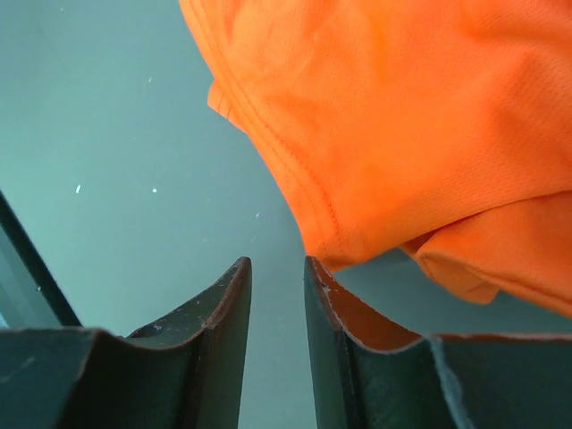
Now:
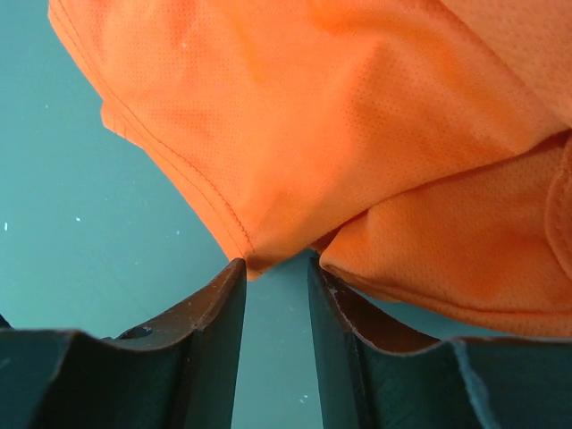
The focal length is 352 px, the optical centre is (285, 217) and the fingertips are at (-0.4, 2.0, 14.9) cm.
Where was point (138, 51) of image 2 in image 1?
[268, 38]
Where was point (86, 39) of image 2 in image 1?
[216, 22]
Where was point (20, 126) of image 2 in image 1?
[121, 96]
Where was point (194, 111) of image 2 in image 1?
[308, 101]
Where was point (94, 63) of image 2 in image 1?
[218, 44]
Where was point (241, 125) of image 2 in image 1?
[356, 120]
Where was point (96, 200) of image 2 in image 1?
[181, 175]
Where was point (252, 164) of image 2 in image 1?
[360, 158]
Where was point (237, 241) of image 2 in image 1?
[324, 231]
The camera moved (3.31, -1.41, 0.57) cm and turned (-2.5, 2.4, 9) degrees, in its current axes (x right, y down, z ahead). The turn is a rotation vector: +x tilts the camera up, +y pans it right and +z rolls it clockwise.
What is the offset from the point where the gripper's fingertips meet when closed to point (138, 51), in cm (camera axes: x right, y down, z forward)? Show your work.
In image 1: (268, 38)
Lens distortion: small
With the camera's turn undone = (268, 38) rotated by (2.5, -2.4, -9) degrees = (223, 24)
Parallax in x = 223 - 138 = 85 px
Pixels from centre = 223 - 285 = -62 px
Depth = (focal length * move right - pixels from centre * move ahead) / parallax = (352 * 3.31 - (-62) * 0.57) / 85 = (1165.12 - (-35.34)) / 85 = 1200.46 / 85 = 14.1 cm
Right of the camera ≈ -6.1 cm
Down from the camera ≈ -6.8 cm
From the fingertips = (right, down, depth) - fingertips = (-6.1, -6.8, 14.1) - (-0.4, 2.0, 14.9) = (-5.7, -8.8, -0.8) cm
Between the fingers? no
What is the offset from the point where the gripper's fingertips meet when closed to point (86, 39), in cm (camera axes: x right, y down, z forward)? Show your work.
In image 1: (216, 22)
Lens distortion: small
With the camera's turn undone = (216, 22) rotated by (2.5, -2.4, -9) degrees = (167, 14)
Parallax in x = 167 - 86 = 81 px
Pixels from centre = 167 - 285 = -118 px
Depth = (focal length * move right - pixels from centre * move ahead) / parallax = (352 * 3.31 - (-118) * 0.57) / 81 = (1165.12 - (-67.26)) / 81 = 1232.38 / 81 = 15.2 cm
Right of the camera ≈ -8.7 cm
Down from the camera ≈ -7.8 cm
From the fingertips = (right, down, depth) - fingertips = (-8.7, -7.8, 15.2) - (-0.4, 2.0, 14.9) = (-8.3, -9.8, 0.3) cm
Between the fingers? no
